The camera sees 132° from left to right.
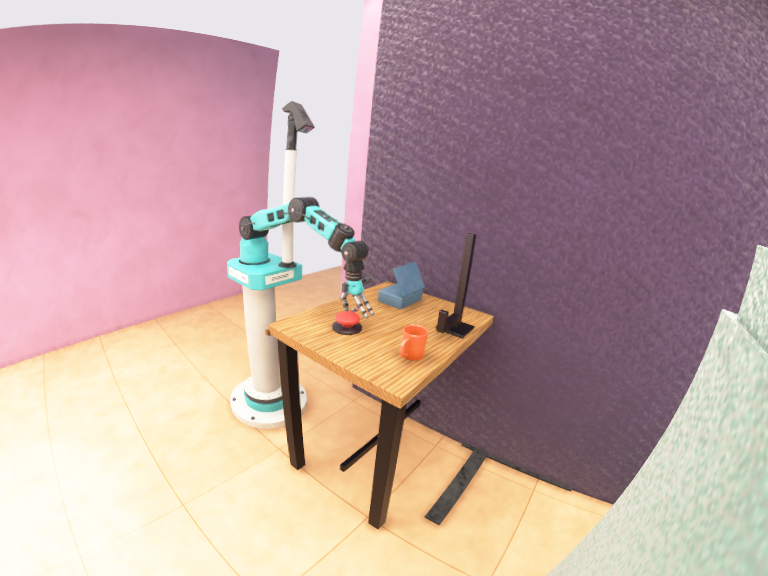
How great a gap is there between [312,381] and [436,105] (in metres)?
1.82

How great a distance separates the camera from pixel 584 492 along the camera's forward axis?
1.28m

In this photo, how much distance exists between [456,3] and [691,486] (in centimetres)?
181.0

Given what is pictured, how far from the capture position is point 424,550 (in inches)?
42.05

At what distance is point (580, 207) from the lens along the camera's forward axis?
110.5 cm

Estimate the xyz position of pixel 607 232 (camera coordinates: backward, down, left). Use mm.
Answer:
(-1060, -212, -854)

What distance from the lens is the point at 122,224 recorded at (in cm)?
218.0

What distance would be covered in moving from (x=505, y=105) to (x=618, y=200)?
59.5 centimetres

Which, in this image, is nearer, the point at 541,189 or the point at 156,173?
the point at 541,189

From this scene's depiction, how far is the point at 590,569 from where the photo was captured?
1.113ft

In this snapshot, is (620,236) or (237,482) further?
(237,482)

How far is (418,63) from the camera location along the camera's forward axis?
1340 millimetres

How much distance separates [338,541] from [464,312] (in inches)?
45.06

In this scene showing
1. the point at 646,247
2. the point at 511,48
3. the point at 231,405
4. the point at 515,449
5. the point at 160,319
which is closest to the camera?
the point at 646,247

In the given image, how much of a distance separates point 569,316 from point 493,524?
3.258 feet

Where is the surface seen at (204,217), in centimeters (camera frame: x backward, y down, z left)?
(-283.9, -68.0, 173.2)

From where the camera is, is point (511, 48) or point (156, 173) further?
point (156, 173)

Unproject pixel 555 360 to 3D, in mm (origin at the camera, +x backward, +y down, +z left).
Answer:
(-1296, 317, -749)

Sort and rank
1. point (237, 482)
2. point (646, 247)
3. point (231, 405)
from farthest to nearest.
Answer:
point (231, 405), point (237, 482), point (646, 247)

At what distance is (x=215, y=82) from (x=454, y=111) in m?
2.48

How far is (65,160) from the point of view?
159.0 centimetres

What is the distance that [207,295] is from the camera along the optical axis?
3092mm

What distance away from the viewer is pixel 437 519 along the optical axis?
1.21 meters
